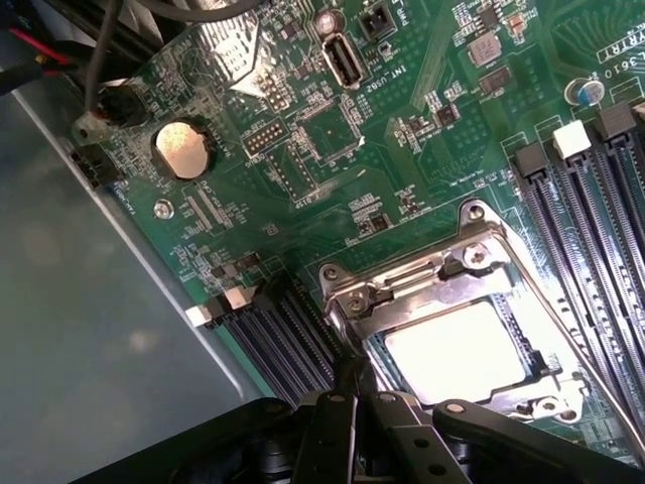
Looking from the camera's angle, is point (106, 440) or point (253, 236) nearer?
point (106, 440)

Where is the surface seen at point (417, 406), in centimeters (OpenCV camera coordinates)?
(2.6, 4.4, 10.9)

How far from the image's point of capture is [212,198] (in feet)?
0.494

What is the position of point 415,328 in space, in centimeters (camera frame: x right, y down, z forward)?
(3.4, 3.0, 14.6)

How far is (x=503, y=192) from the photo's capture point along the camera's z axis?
12.7 centimetres

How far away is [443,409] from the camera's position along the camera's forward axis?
100 millimetres

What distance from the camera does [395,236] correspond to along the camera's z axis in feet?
0.464

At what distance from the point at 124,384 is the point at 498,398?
13.8 cm

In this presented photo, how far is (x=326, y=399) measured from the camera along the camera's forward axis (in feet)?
0.348

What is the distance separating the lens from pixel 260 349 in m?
0.171

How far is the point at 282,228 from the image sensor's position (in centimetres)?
15.0

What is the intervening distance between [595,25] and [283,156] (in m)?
0.096

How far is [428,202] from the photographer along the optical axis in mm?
134

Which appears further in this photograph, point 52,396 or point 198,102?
point 198,102

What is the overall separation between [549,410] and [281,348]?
108mm

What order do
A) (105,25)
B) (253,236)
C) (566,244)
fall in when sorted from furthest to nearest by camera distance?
(253,236) → (566,244) → (105,25)

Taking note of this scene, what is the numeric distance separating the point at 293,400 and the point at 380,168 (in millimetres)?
113

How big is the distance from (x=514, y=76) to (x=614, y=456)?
15.8 cm

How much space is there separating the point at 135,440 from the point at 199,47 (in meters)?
0.131

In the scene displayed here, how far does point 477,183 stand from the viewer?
0.128 m

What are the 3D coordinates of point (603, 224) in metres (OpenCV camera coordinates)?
(0.087, -0.007, 0.122)

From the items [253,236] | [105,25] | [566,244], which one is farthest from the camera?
[253,236]

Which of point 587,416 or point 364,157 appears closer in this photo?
point 364,157
